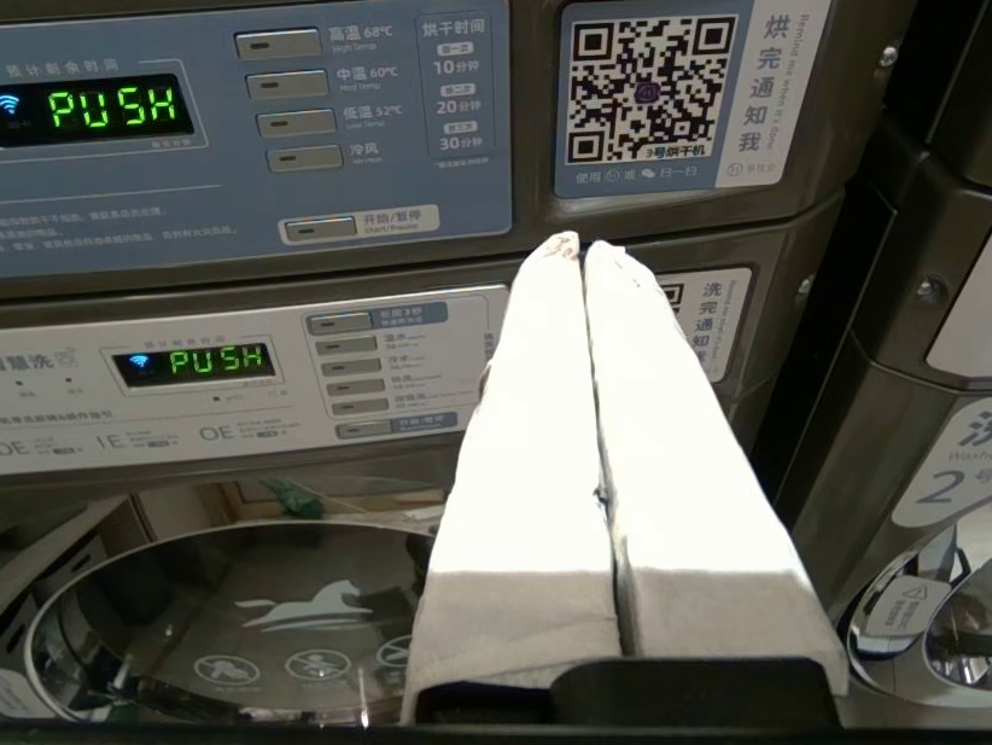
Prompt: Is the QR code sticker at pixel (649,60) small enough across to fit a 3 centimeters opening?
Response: nope

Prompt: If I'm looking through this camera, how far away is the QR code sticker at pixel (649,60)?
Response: 30.4 centimeters

